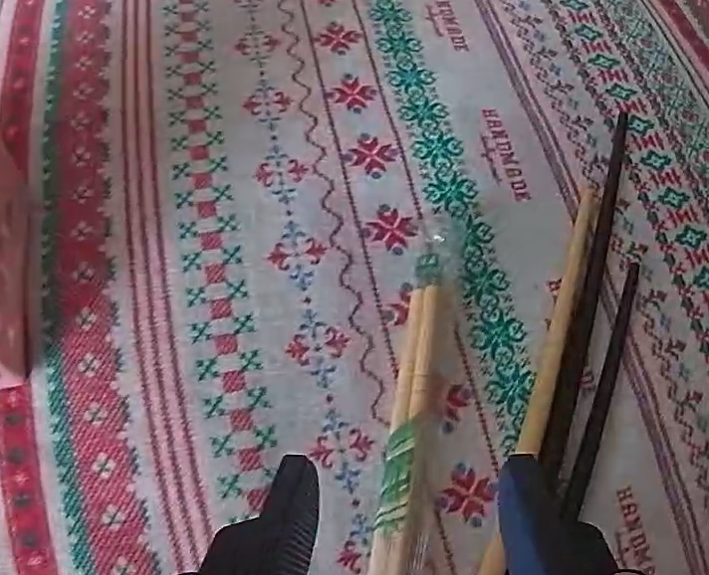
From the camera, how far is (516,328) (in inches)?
7.43

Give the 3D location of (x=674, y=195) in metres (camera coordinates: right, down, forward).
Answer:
(0.127, -0.038, 0.220)

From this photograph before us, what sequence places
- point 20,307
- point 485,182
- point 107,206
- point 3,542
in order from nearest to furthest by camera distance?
1. point 3,542
2. point 20,307
3. point 107,206
4. point 485,182

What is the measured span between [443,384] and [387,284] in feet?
0.117

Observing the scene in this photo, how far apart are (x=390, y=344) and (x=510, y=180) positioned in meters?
0.076

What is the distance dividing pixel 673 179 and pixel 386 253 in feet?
0.419

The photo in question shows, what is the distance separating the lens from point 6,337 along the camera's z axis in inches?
6.09

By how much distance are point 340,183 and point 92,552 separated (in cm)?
13.8

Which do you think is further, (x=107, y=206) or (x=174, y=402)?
(x=107, y=206)

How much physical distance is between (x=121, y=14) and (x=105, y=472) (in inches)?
6.93

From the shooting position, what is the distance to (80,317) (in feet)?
0.567

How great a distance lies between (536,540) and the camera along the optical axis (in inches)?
3.35

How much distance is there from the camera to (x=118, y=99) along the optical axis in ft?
0.670

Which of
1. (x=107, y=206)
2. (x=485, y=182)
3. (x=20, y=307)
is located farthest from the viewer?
(x=485, y=182)

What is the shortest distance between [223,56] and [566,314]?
15.5 cm

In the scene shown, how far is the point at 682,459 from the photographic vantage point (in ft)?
0.576

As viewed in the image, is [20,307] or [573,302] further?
[573,302]

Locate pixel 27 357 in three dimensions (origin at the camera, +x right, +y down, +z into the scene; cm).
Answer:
(-10.0, 2.0, 16.6)

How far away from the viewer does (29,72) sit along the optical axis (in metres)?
0.204

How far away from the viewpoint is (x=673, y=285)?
0.666ft

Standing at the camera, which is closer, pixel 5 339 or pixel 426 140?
pixel 5 339

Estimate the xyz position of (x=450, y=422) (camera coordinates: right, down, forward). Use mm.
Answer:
(28, 39, 174)

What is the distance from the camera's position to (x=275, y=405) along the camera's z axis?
0.170m
